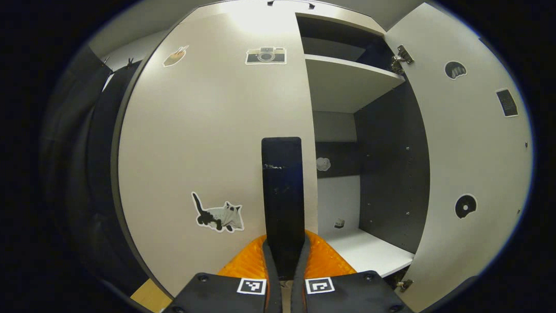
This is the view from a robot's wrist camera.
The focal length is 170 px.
Operator: depth of the spot at (234, 247)
Use cm.
Robot: about 14.8 centimeters
Operator: Estimate the camera's range to the spot at (363, 166). Use cm.
Robot: about 46.8 centimeters
Operator: Compute the depth of the spot at (238, 241) in camera coordinates. Use cm.
Robot: about 14.9 centimeters
Operator: Which is nearer to the camera, would you say: the spot at (221, 166) or the spot at (390, 122)?
Robot: the spot at (221, 166)
Operator: Are the camera and the spot at (313, 201) separated by more than 40 centimeters? Yes or no?
Robot: no
Operator: The spot at (162, 111) — depth (cm)?
Robot: about 15.7 centimeters
Operator: how far is it the spot at (221, 166) to the spot at (234, 247)
Use cm.
Robot: about 10.0 centimeters
Operator: Based on this photo, what's the distance between the spot at (363, 166) and the spot at (162, 111) (cm)?
Robot: about 52.2 centimeters
